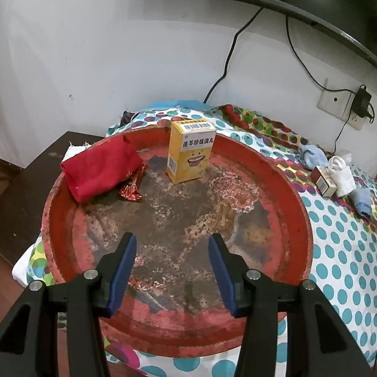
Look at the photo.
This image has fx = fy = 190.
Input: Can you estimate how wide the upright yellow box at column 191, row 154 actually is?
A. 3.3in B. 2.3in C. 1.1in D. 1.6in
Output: B. 2.3in
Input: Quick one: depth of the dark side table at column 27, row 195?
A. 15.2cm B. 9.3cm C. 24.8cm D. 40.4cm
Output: D. 40.4cm
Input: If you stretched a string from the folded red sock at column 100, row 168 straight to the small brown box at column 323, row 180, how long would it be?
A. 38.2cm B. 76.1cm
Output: A. 38.2cm
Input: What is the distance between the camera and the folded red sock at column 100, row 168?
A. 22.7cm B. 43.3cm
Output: A. 22.7cm
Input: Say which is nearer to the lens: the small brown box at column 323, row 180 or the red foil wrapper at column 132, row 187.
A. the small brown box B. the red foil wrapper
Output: B. the red foil wrapper
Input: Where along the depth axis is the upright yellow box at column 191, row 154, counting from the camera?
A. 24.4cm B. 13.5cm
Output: A. 24.4cm
